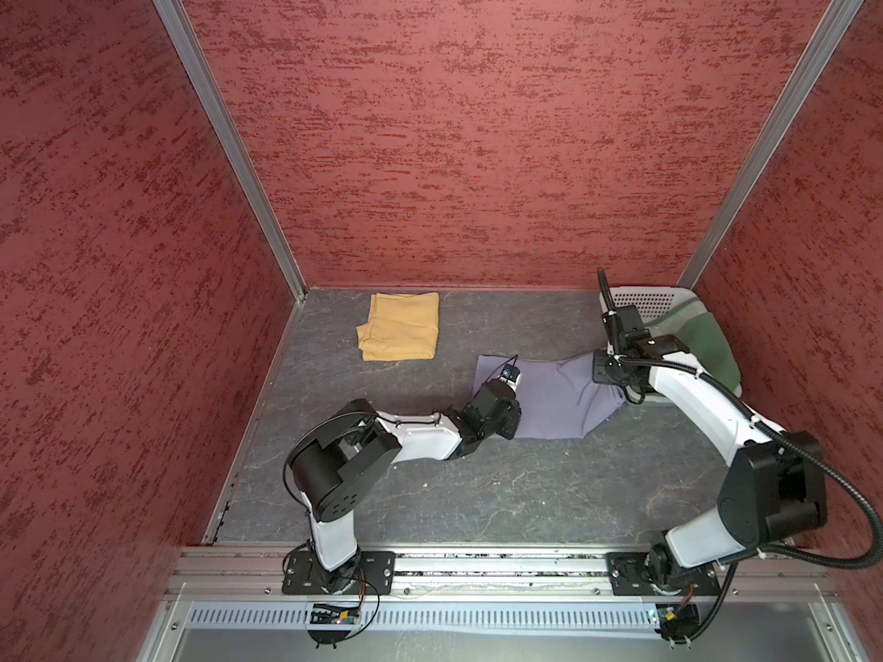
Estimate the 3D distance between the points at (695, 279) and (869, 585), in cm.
79.9
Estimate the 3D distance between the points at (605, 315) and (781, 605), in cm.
65.9
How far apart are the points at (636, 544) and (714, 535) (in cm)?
28.4
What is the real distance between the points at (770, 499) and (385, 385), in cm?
80.9
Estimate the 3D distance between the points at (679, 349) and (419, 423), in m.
0.416
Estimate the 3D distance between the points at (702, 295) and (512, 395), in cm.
78.7
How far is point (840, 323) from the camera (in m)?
0.743
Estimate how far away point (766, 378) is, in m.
0.926
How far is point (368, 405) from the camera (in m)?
0.532
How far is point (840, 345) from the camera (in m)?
0.742
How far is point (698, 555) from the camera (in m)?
0.599
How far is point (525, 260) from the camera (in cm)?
119.3
